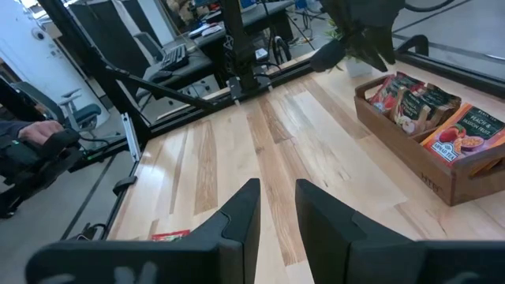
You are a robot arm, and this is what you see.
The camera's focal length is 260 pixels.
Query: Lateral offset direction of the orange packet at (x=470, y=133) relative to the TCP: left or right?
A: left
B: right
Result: B
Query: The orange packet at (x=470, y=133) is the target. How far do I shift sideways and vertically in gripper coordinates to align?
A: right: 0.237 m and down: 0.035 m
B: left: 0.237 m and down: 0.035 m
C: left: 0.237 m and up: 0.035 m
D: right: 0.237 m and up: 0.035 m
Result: A
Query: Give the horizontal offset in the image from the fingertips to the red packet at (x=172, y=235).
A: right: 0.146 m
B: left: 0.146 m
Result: B
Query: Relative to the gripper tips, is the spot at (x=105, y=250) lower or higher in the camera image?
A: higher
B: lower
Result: B
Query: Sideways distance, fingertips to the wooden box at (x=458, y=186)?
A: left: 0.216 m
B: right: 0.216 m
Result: B
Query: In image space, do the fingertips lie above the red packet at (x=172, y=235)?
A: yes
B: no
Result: A
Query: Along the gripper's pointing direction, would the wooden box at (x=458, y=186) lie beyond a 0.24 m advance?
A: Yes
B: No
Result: B
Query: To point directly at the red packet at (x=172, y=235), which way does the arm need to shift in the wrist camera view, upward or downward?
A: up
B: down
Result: B
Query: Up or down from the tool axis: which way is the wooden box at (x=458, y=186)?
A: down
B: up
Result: A
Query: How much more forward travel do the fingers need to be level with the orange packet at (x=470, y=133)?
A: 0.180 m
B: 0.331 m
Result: A
